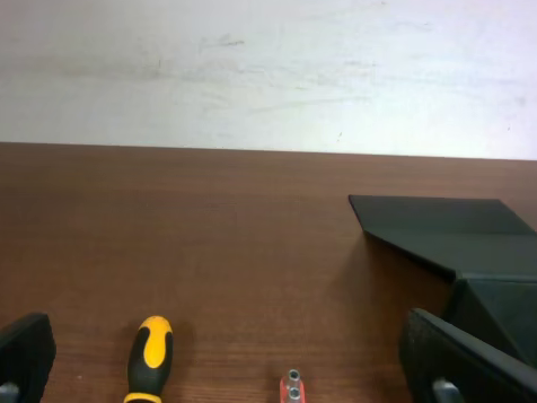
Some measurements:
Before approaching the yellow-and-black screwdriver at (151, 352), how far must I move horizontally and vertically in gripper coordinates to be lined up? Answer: 5.2 cm to the left; 13.0 cm down
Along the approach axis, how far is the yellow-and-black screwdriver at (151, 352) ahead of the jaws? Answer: 10.7 cm
